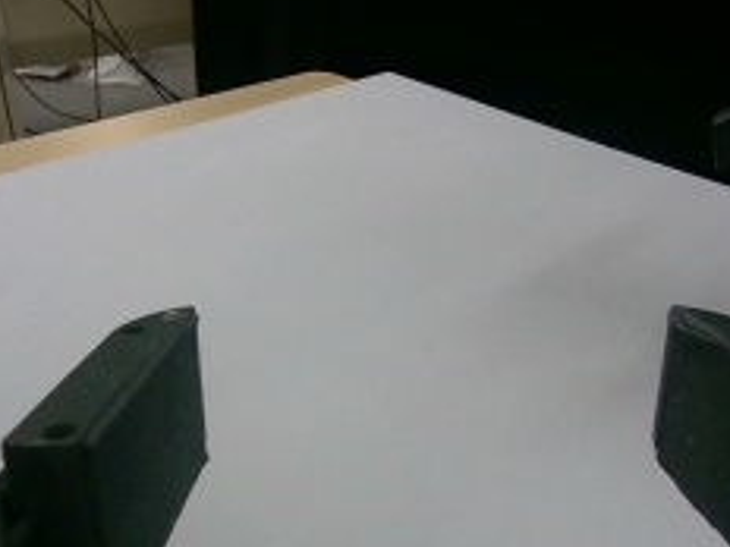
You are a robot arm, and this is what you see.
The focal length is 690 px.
Operator: Estimate the distance between the camera and pixel (39, 171). Answer in a sentence.
Robot: That's 47.0 cm.
Operator: In this picture, how far from the camera is pixel (95, 319)? Answer in a sentence.
Robot: It's about 34.0 cm away.
Operator: Which object, pixel (561, 535) or pixel (284, 130), has more distance to the camera? Answer in a sentence.
Robot: Pixel (284, 130) is further.
Operator: Length of the straight line joining pixel (284, 130) and pixel (561, 535)? Tell me briefly.
Robot: Approximately 40.6 cm.
